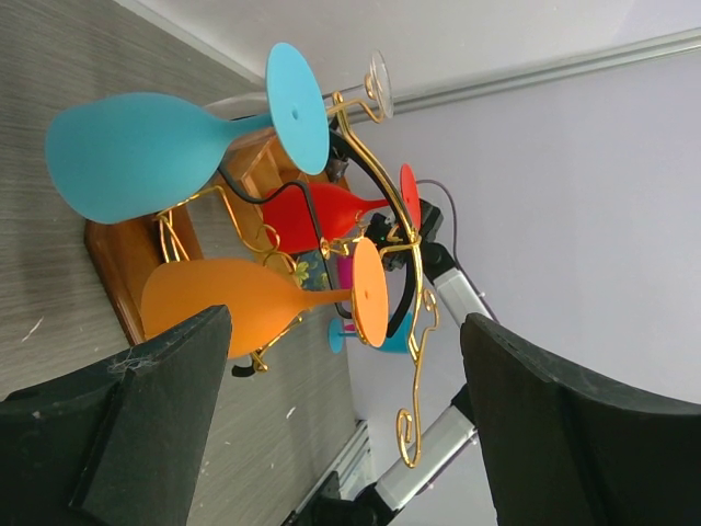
<question>Estimate the distance between the camera and the spot at pixel (x=447, y=448). Give it in m. Return JSON.</question>
<answer>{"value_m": 0.684}</answer>
<question>Estimate the distance between the camera and the spot at pixel (x=654, y=389). Give it in m. Return JSON.</question>
<answer>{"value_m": 0.836}</answer>
<question>Estimate the distance between the camera and the spot at pixel (x=277, y=362). Give it in m. Return JSON.</question>
<answer>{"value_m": 0.695}</answer>
<question>Estimate the distance between the camera and the spot at pixel (x=275, y=107). Give it in m. Return JSON.</question>
<answer>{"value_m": 0.227}</answer>
<question>Estimate the distance between the camera and the spot at pixel (x=146, y=194). Give it in m. Return JSON.</question>
<answer>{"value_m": 0.279}</answer>
<question>Estimate the distance between the camera and the spot at pixel (x=325, y=148). Give it in m. Return JSON.</question>
<answer>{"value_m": 0.281}</answer>
